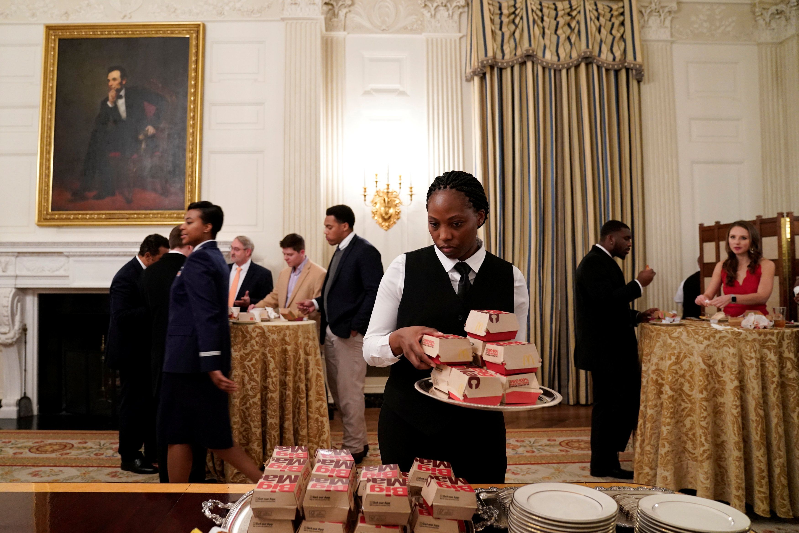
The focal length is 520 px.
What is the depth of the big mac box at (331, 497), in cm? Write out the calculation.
Opposite edges: (302, 503), (354, 503)
Real span ≈ 8.9 cm
Apparent span = 354 - 302 = 52 px
Depth = focal length · real span / apparent span = 520 · 8.9 / 52 = 89.0 cm
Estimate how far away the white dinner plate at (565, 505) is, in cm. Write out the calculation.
Opposite edges: (513, 497), (617, 507)
Real span ≈ 18.7 cm
Apparent span = √((617 - 513)² + (507 - 497)²) = 104 px
Depth = focal length · real span / apparent span = 520 · 18.7 / 104 = 93.5 cm
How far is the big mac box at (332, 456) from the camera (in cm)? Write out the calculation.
Opposite edges: (314, 458), (352, 455)
Real span ≈ 8.0 cm
Apparent span = √((352 - 314)² + (458 - 455)²) = 38 px
Depth = focal length · real span / apparent span = 520 · 8.0 / 38 = 109.5 cm
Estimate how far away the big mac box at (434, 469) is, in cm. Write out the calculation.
Opposite edges: (408, 480), (451, 466)
Real span ≈ 8.9 cm
Apparent span = √((451 - 408)² + (480 - 466)²) = 45 px
Depth = focal length · real span / apparent span = 520 · 8.9 / 45 = 102.8 cm
